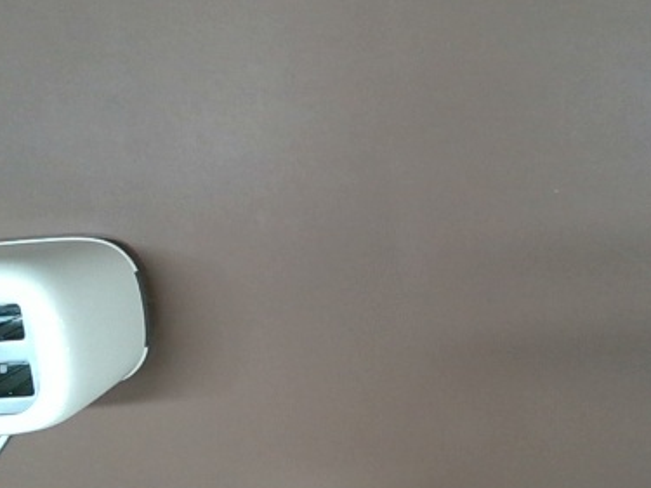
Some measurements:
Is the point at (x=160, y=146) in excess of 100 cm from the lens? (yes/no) No
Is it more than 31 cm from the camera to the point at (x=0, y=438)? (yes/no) Yes
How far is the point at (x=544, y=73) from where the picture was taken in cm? Somewhere near 57.4 cm.
